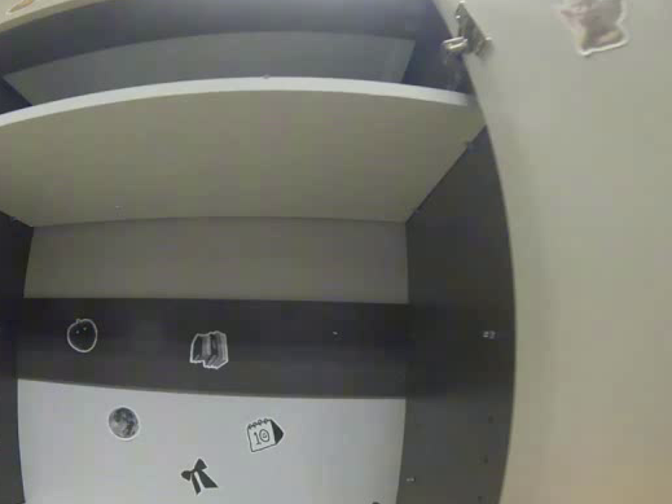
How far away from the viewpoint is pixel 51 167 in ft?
1.03

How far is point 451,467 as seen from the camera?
270 millimetres

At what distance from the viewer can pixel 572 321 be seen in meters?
0.16

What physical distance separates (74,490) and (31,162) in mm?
429

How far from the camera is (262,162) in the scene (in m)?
0.35

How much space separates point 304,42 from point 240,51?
0.225 feet

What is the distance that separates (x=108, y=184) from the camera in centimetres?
36.6

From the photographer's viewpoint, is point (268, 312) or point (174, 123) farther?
point (268, 312)

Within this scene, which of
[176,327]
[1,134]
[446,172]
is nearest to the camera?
[1,134]

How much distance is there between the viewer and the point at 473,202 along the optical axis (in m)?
0.31

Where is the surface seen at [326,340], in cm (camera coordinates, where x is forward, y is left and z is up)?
(44.6, 0.9, -10.9)

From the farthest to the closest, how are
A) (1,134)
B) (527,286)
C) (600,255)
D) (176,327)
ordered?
(176,327) → (1,134) → (527,286) → (600,255)

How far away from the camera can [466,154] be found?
320mm

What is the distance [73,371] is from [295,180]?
352 millimetres

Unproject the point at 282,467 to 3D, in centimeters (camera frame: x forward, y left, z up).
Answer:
(39.3, 5.2, -26.3)

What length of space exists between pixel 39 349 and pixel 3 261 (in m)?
0.13

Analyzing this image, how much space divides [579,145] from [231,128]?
23.7 centimetres

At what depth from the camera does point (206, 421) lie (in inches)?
15.72

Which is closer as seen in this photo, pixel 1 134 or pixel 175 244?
pixel 1 134

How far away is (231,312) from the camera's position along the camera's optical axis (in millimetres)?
443

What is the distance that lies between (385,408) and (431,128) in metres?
0.33

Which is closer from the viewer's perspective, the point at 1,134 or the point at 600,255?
the point at 600,255

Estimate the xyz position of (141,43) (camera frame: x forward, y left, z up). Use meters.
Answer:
(0.357, 0.184, 0.268)
